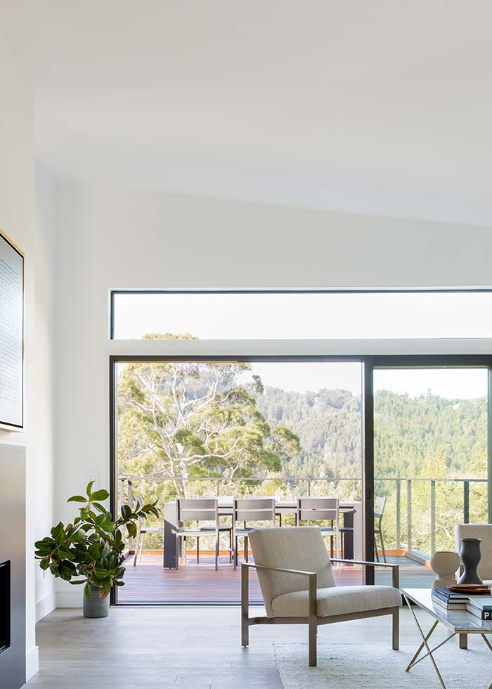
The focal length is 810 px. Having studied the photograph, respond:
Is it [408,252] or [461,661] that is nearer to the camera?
[461,661]

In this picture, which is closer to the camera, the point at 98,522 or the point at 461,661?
the point at 461,661

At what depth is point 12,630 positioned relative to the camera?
4250 mm

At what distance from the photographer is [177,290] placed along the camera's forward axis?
7094 mm

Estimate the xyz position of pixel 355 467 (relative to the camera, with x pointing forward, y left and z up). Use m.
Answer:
(11.47, -1.55, -1.73)

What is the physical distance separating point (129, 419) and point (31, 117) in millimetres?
7652

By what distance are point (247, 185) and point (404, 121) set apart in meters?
1.94

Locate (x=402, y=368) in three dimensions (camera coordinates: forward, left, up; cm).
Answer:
(698, -134, -21)

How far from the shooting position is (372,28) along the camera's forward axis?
3791 mm

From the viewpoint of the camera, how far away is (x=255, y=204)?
7066 mm

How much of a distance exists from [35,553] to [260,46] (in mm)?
3715

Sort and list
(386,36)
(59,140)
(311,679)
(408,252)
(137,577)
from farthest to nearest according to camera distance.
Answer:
(137,577), (408,252), (59,140), (311,679), (386,36)

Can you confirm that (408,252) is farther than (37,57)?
Yes

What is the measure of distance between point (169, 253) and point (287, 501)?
4.79m

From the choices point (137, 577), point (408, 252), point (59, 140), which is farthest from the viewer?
point (137, 577)

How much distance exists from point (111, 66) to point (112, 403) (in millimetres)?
3192

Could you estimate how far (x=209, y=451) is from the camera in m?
12.1

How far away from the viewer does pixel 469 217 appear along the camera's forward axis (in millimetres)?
6742

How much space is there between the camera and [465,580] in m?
4.64

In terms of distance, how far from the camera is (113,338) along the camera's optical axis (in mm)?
7062

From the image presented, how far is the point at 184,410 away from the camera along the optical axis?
478 inches

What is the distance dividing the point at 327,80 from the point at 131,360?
130 inches

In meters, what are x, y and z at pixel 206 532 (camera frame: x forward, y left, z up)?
(9.09, 0.44, -2.10)
